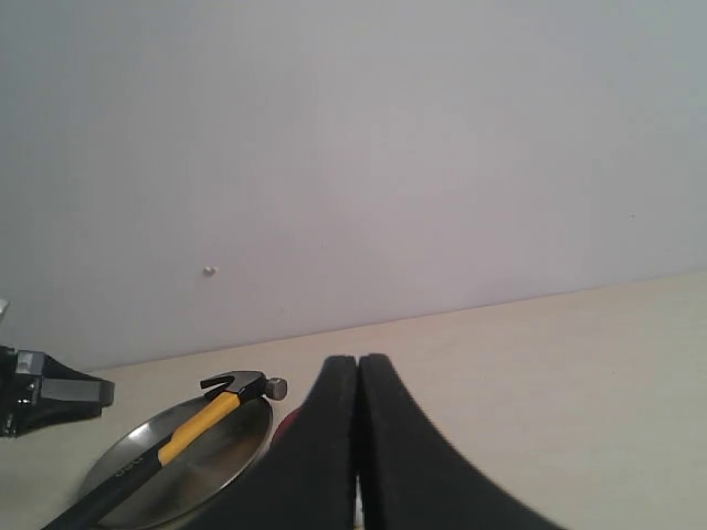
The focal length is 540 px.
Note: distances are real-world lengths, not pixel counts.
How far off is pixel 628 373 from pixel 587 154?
24.6 centimetres

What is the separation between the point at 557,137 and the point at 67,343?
31.02 inches

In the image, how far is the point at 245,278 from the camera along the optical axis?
766 millimetres

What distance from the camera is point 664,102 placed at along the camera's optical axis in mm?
577

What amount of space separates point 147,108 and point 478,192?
16.71 inches

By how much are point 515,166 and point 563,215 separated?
0.276 feet

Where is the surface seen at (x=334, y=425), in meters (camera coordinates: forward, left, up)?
(0.086, 0.003, -0.029)

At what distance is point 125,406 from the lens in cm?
74.5

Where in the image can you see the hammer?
[198, 417]

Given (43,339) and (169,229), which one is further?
(43,339)

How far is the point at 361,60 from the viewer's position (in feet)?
2.017

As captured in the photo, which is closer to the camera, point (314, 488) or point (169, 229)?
point (314, 488)

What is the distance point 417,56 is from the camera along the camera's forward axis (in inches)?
23.72

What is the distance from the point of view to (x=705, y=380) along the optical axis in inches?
18.11

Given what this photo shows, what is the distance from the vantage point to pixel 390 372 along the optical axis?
4.11 inches

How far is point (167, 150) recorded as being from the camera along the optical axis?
0.707 metres

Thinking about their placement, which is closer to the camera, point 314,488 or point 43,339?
point 314,488

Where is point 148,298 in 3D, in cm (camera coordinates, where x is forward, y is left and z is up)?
(81.5, 30.3, -8.3)
